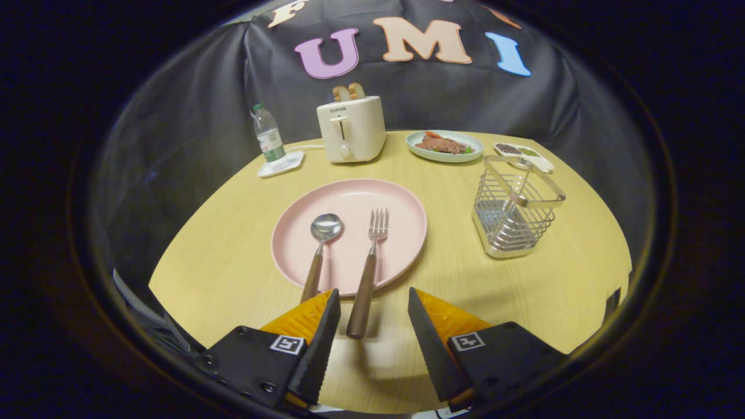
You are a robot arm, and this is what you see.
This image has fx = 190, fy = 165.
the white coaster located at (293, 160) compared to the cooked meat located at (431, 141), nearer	the cooked meat
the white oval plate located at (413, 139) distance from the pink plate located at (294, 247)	18.2 in
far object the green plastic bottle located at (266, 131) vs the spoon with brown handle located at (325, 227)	the green plastic bottle
